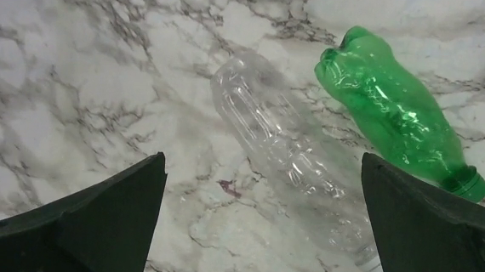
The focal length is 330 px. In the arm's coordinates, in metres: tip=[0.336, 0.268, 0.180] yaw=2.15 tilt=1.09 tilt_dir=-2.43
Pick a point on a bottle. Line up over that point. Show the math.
Bottle: at (392, 107)
Spot straight below the gripper: (315, 175)
Error right in the picture ≈ 0.068 m
Error up in the picture ≈ 0.047 m
Picture right, in the arm's axes = (cos(yaw), sin(yaw)) = (cos(2.15), sin(2.15)) = (-0.547, 0.837)
Picture up, in the arm's axes = (-sin(yaw), cos(yaw)) = (-0.837, -0.547)
Move = error right × picture right + error up × picture up = 0.068 × (-0.547, 0.837) + 0.047 × (-0.837, -0.547) = (-0.077, 0.031) m
Target = tip + move = (0.336, 0.268) + (-0.077, 0.031) = (0.259, 0.299) m
Length of the move = √((-0.077)² + 0.031²) = 0.083 m
Lined up to begin with (within 0.02 m)? 0.083 ≥ 0.02, so no
